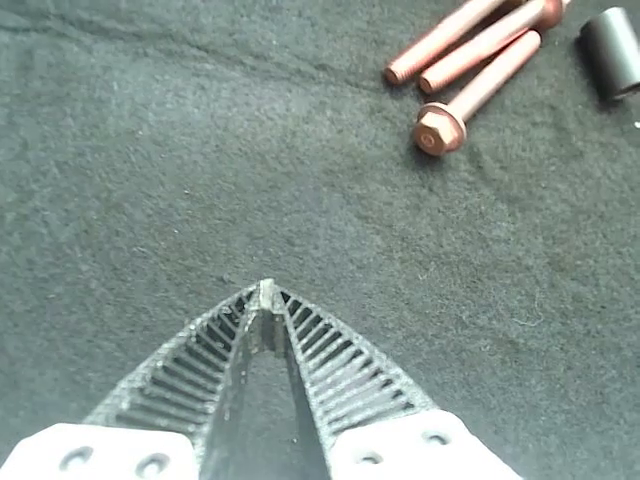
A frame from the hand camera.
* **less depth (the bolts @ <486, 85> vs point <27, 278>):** Point <27, 278>
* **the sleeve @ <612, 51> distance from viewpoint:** 18.7 cm
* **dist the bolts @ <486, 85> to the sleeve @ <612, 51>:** 6.3 cm
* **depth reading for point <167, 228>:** 14.9 cm
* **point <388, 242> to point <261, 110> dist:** 6.6 cm
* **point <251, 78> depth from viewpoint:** 16.5 cm
